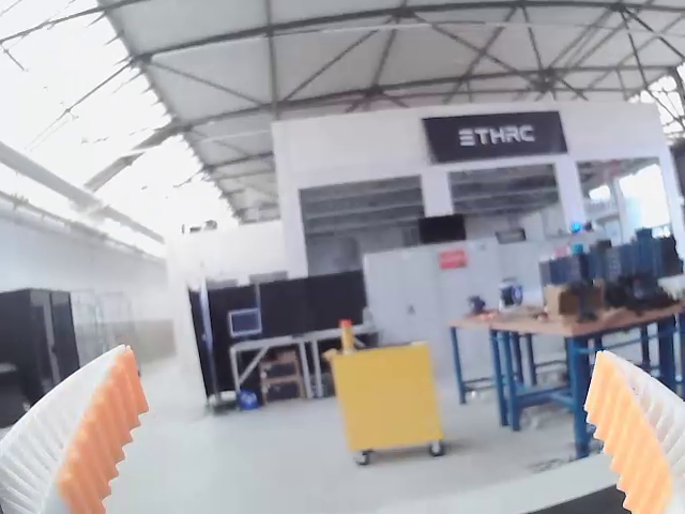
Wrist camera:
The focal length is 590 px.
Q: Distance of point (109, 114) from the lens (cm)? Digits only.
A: 607
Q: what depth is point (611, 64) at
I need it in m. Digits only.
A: 6.48
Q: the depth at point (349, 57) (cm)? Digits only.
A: 606
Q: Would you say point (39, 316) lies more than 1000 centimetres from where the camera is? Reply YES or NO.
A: NO
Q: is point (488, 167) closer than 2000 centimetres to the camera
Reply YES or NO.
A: YES
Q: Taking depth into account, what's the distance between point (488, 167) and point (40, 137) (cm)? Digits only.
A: 549
